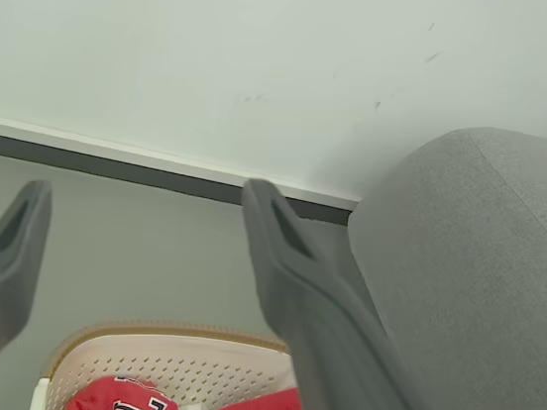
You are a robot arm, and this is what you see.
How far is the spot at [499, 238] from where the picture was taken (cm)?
~57 cm

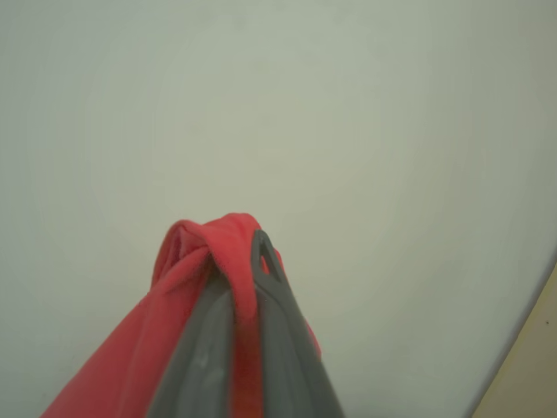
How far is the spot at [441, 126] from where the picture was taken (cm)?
~54 cm

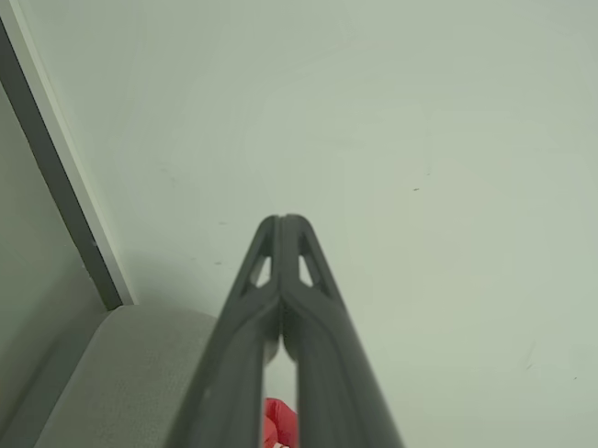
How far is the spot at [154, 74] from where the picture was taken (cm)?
~58 cm

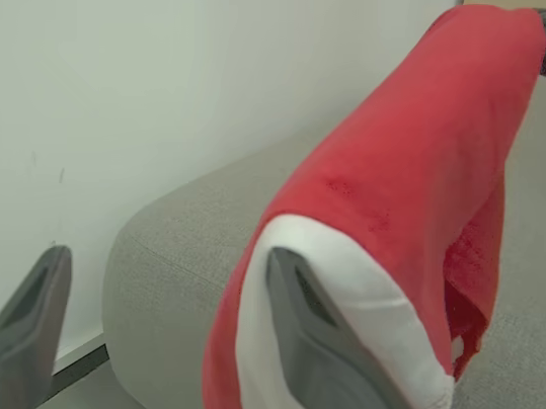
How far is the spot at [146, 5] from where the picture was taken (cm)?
~67 cm

